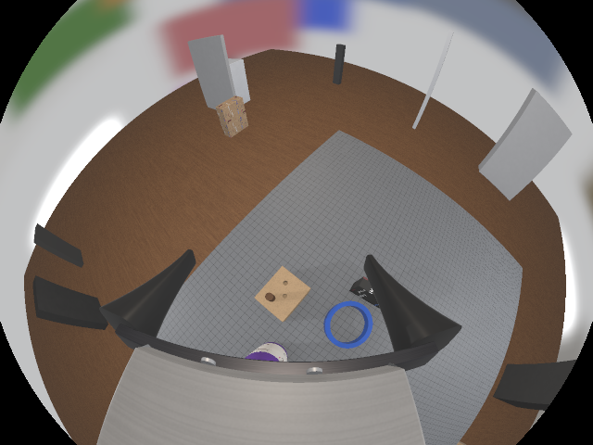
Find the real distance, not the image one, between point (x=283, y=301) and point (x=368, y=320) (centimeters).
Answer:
17.1
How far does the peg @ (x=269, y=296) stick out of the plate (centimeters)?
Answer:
3.0
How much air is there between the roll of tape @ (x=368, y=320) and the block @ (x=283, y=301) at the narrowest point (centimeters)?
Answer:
5.6
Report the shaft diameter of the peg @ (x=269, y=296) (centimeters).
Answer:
1.3
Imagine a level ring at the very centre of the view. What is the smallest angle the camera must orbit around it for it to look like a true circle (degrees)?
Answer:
27
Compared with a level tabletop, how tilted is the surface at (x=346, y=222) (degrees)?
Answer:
0
